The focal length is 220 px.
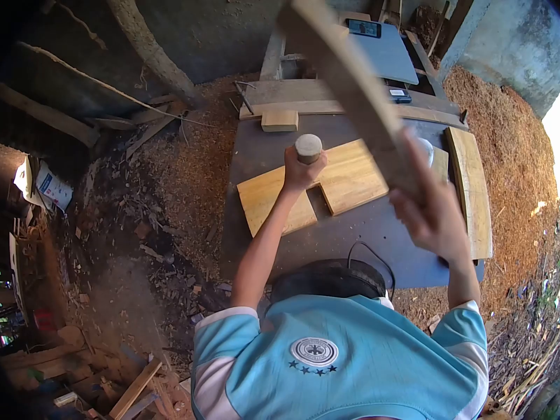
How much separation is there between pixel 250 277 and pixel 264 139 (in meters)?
0.409

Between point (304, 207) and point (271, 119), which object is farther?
point (271, 119)

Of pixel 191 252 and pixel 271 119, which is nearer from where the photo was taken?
pixel 271 119

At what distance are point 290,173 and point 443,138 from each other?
0.558 meters

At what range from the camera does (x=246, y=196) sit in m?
0.531

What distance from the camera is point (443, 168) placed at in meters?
0.463

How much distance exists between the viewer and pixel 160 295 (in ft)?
4.332

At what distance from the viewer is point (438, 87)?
577 millimetres

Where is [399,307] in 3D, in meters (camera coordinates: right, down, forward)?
(0.740, 0.605, 1.089)

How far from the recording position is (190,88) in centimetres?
117.9

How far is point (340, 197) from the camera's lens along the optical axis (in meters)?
0.502

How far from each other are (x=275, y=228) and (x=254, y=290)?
0.376 ft

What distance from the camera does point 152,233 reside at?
1387mm

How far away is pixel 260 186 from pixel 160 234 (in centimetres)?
119.3

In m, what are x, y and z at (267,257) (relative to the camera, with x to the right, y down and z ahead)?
(-0.023, 0.082, 0.372)

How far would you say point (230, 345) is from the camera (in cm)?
22.5

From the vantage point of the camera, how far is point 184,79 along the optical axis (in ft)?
3.634

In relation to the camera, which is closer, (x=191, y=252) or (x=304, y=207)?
(x=304, y=207)

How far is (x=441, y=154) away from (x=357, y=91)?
20.76 inches

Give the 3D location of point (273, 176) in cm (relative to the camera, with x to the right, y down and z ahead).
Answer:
(-1.7, -8.3, 53.4)

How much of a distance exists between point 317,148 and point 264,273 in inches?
9.00

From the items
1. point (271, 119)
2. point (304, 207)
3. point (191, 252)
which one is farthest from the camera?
point (191, 252)

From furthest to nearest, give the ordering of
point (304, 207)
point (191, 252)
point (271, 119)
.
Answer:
point (191, 252)
point (271, 119)
point (304, 207)
